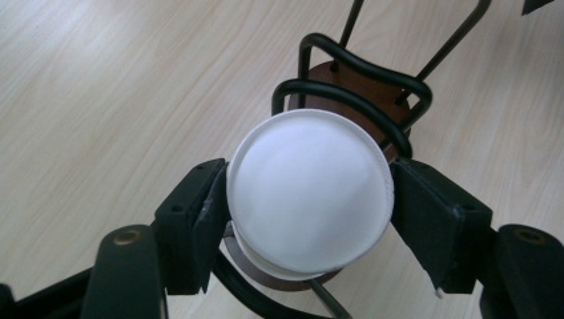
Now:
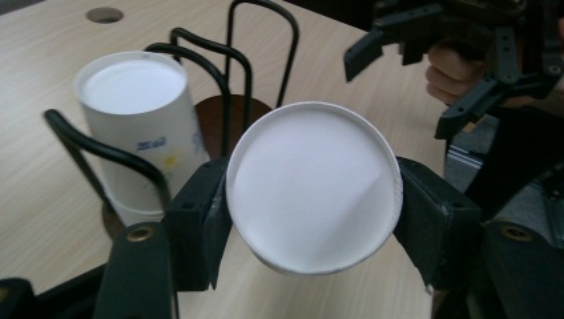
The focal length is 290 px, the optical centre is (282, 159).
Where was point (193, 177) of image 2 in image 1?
on the gripper
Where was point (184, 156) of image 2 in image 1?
hidden
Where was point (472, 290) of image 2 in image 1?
on the gripper
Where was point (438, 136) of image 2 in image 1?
moved
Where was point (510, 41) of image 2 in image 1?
out of view
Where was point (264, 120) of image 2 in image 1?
moved
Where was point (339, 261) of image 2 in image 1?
moved
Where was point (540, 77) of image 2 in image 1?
out of view
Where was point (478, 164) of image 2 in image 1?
out of view
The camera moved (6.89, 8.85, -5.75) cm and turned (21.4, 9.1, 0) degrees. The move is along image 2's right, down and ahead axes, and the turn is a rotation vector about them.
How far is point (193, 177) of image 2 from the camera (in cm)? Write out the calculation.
In image 1: it moves with the camera, so can't triangulate
Depth ≈ 8.6 cm
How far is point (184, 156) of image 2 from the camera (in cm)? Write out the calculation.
In image 1: hidden, so can't triangulate
Depth ≈ 17.1 cm
